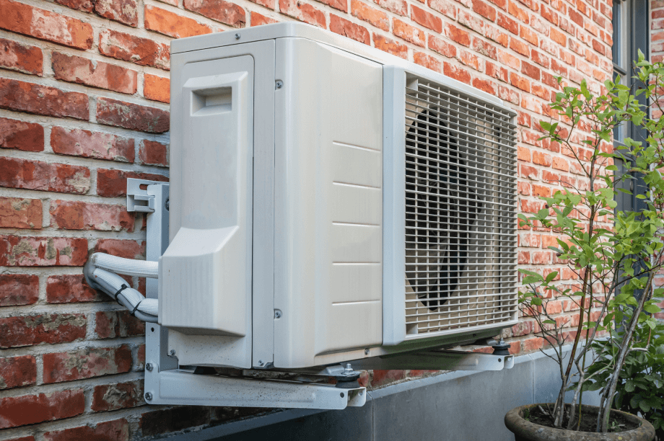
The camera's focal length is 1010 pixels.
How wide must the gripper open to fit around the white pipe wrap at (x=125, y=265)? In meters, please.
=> 0.03 m
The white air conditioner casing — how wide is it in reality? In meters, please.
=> 0.65 m
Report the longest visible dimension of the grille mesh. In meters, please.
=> 0.49 m
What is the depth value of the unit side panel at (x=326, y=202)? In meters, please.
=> 1.82 m
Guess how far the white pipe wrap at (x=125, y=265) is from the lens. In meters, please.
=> 1.96 m
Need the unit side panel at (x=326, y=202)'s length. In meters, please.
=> 0.55 m
